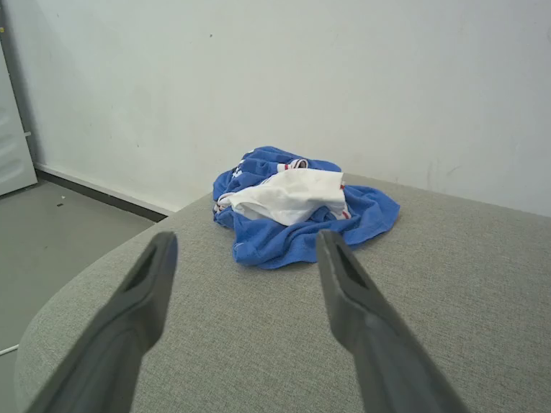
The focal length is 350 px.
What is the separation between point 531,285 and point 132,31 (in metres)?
0.991

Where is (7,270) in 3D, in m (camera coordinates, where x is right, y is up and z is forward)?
(-0.725, -0.174, 0.927)

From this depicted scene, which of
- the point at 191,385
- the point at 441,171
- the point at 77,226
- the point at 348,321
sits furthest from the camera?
the point at 77,226

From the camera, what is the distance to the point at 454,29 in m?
0.570

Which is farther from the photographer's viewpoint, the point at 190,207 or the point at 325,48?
the point at 325,48

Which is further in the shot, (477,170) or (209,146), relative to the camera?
(209,146)

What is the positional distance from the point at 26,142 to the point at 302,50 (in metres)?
1.173

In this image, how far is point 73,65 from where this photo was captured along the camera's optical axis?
1.072 m

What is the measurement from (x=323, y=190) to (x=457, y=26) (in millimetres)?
395

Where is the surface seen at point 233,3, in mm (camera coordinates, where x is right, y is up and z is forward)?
(-91, 432, 734)

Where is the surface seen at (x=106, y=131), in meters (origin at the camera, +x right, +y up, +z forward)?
(-0.552, 0.244, 1.125)

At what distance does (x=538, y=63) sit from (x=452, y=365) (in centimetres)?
50.9

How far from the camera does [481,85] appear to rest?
1.917 feet

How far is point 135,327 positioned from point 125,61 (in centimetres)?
105.6

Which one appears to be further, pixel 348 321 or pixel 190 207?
pixel 190 207

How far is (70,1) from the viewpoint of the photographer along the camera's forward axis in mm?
966

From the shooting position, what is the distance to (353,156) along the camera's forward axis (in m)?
0.748

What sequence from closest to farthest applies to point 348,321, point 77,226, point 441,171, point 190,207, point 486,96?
point 348,321 < point 190,207 < point 486,96 < point 441,171 < point 77,226

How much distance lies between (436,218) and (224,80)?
588 millimetres

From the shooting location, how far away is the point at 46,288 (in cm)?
87.1

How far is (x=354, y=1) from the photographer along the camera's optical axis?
62.2cm

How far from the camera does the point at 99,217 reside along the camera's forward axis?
120.1cm

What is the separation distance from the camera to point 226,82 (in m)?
0.823
